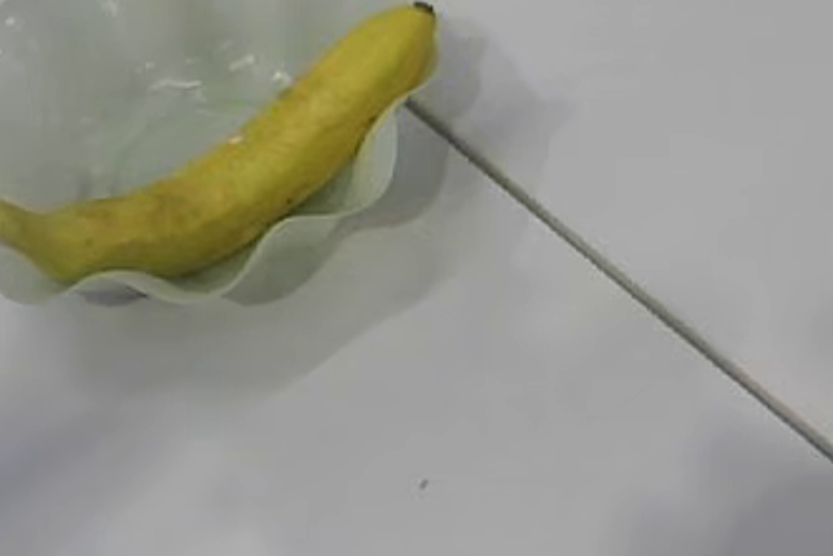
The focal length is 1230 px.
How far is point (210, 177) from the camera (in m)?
0.516
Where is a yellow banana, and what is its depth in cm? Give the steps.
Position in the image: (184, 222)
Edge pixels: (33, 260), (419, 81)
Apparent size = sqrt((419 - 33)^2 + (260 - 81)^2) = 425 px
Actual size: about 17.0 cm
Depth = focal length * actual size / apparent size = 1230 * 17.0 / 425 = 49.2 cm
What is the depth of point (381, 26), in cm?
50.6
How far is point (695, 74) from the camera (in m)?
0.557
